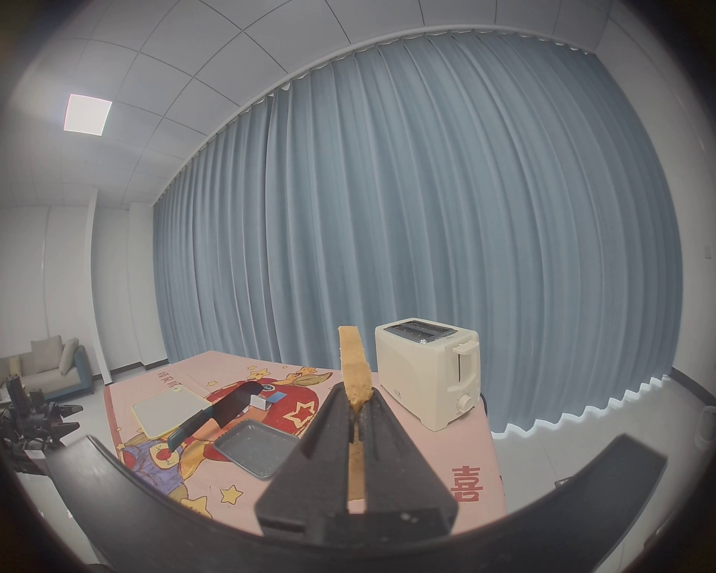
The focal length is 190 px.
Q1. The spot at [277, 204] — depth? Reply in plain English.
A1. The distance from the camera to the spot at [277, 204] is 122.2cm.

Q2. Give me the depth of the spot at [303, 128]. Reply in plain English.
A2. The spot at [303, 128] appears at a camera distance of 114.3cm.

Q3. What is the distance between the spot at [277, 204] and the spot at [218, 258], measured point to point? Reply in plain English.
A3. Taking depth into account, the spot at [277, 204] and the spot at [218, 258] are 78.8cm apart.

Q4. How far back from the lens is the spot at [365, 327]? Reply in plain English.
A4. In camera coordinates, the spot at [365, 327] has a depth of 106.5cm.

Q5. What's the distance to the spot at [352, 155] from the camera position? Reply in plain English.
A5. The spot at [352, 155] appears at a camera distance of 103.8cm.

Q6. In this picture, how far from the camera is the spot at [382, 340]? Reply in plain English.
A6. The z-distance from the camera to the spot at [382, 340] is 42.7cm.

